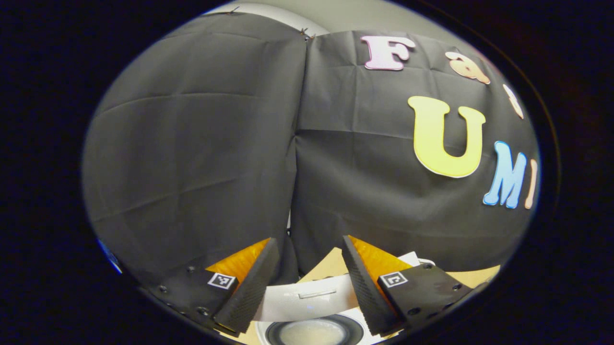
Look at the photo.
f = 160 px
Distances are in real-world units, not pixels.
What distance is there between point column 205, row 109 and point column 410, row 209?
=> 34.5 inches
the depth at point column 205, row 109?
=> 15.9 inches
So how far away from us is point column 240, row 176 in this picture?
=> 21.8 inches
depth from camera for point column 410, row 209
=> 19.2 inches
